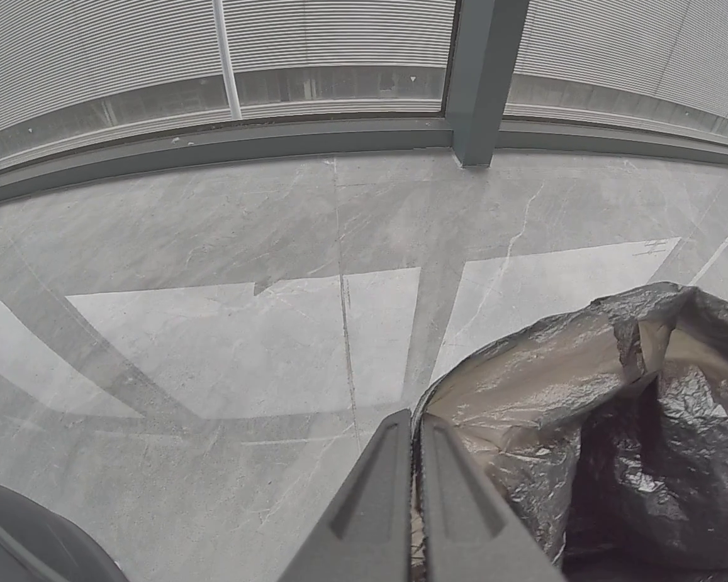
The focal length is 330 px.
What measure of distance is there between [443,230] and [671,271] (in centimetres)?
43.9

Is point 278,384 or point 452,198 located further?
point 452,198

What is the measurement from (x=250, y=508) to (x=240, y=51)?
2.394 ft

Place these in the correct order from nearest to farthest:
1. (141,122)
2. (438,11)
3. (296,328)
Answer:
(296,328) < (438,11) < (141,122)

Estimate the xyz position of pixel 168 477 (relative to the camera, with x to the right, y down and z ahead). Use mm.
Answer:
(-204, 196, 296)

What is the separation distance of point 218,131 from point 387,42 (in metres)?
0.410

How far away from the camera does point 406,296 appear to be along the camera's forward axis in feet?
1.415

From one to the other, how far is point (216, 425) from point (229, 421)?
0.015 meters

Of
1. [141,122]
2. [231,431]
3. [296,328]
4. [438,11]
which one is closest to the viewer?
[231,431]

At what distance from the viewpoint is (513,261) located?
1.521 feet

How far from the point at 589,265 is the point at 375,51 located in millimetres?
581

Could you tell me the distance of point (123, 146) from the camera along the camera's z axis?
2.030 ft

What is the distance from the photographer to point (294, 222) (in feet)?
1.716

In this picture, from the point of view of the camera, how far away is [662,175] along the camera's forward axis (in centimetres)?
64.2

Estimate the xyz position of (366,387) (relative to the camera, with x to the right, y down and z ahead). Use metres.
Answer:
(0.001, 0.107, 0.358)

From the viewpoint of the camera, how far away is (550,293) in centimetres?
42.5

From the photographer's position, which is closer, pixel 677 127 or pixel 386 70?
pixel 386 70

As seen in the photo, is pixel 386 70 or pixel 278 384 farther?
pixel 386 70

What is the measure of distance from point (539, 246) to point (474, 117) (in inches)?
11.02

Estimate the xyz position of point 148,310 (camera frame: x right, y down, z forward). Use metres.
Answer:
(-0.300, 0.033, 0.420)

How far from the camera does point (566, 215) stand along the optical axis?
53.1 centimetres

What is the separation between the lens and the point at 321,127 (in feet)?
2.093

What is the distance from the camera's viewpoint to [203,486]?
0.293 meters
